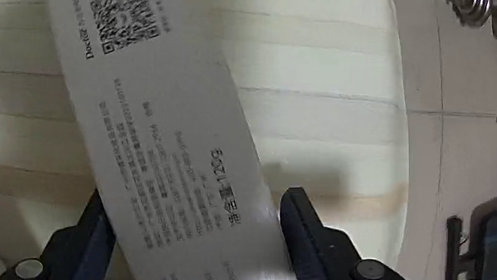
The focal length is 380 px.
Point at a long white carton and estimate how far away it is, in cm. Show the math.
Pixel: (152, 90)
Opposite edges: (98, 186), (249, 134)
Size in pixels = sqrt((249 - 98)^2 + (186 - 134)^2) = 160 px
Physical size ≈ 4.6 cm
Depth = focal length * physical size / size in pixels = 380 * 4.6 / 160 = 10.9 cm
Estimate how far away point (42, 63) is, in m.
0.137
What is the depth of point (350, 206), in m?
0.134
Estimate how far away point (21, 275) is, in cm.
7.3
